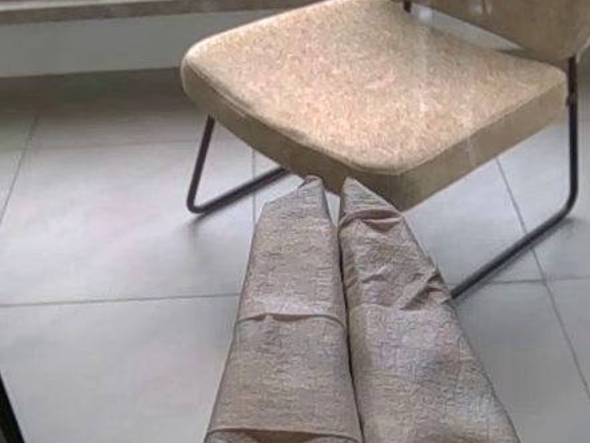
Estimate depth: the chair at pixel (416, 23). No need to be exact.
Roughly 175 centimeters.
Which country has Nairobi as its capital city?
Kenya
Range to the point at (91, 23)? No need to be exact.
Roughly 214 centimeters.
Any idea how far the point at (559, 304) is from the point at (566, 170)? No need to be exact.
Roughly 39 centimeters.
Out of the point at (559, 304) and the point at (566, 170), which is closer in?
The point at (559, 304).
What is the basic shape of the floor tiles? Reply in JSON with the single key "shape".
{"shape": "rectangular"}
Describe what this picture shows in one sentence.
Two gripper fingers wrapped in wrinkled greyish-brown material point toward a tan padded chair with a dark metal frame on a grey tiled floor.
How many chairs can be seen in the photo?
There is one chair in the photo.
